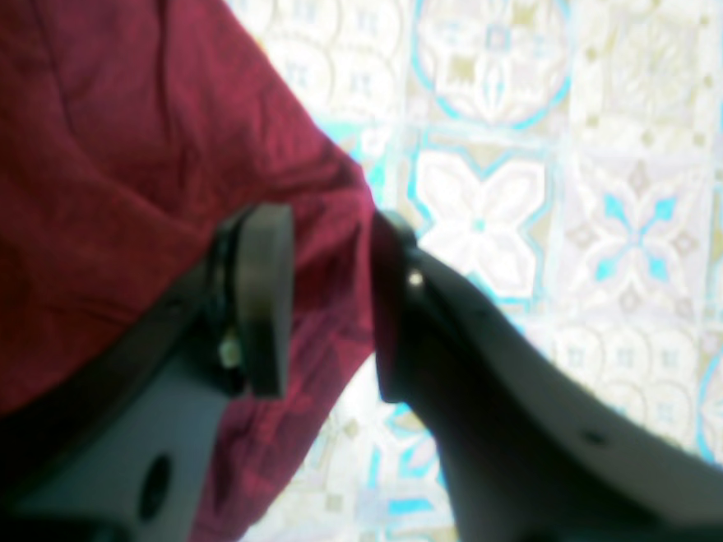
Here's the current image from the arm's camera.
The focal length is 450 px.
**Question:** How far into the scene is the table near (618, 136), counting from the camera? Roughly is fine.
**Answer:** 9 inches.

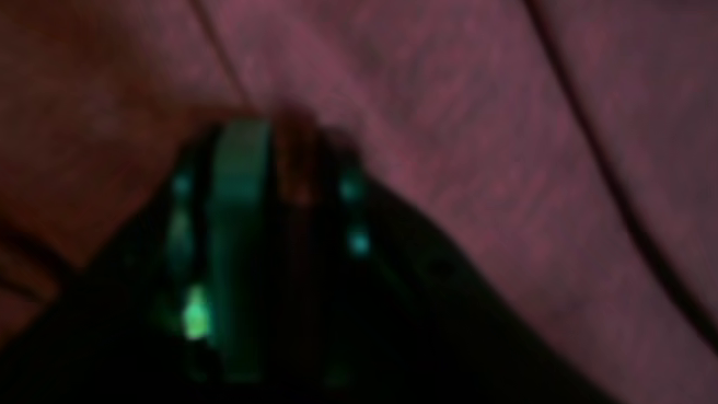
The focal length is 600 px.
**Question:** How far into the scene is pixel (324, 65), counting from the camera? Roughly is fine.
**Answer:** 4 inches.

